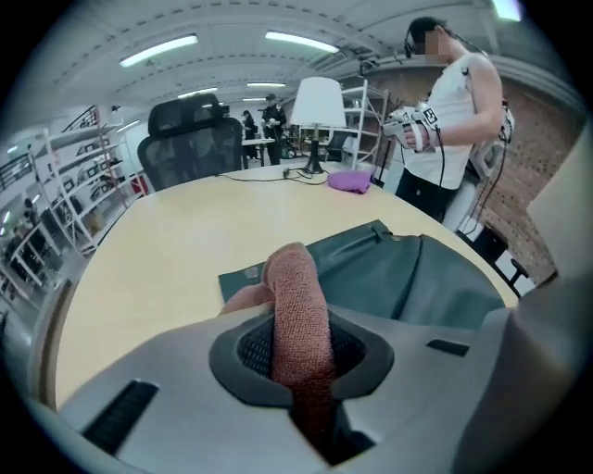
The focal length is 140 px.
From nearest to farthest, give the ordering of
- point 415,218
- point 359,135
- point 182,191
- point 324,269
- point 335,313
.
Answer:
point 335,313, point 324,269, point 415,218, point 182,191, point 359,135

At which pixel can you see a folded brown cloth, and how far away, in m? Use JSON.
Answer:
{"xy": [294, 306], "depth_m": 0.076}

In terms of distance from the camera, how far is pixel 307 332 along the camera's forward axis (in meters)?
0.065

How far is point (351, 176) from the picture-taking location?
42.1 cm

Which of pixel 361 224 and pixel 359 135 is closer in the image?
pixel 361 224

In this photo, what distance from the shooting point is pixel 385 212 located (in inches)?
13.69

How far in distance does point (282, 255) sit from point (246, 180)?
50.2 cm

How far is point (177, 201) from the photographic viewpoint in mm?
388

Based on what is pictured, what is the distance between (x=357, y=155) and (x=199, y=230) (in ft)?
10.553

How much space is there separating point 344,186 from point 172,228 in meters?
0.503

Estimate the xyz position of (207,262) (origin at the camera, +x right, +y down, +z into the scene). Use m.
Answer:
(-0.146, 0.046, 0.206)

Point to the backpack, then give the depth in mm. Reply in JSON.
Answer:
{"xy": [408, 278], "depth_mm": 145}

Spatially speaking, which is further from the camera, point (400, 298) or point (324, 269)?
point (324, 269)

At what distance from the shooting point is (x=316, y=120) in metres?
0.414

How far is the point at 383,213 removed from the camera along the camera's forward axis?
1.125ft

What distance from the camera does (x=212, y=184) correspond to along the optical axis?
19.25 inches

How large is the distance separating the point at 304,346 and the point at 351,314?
36 mm

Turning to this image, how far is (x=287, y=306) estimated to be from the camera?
0.077 m

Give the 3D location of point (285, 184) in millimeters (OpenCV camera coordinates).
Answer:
(-35, -174, 471)
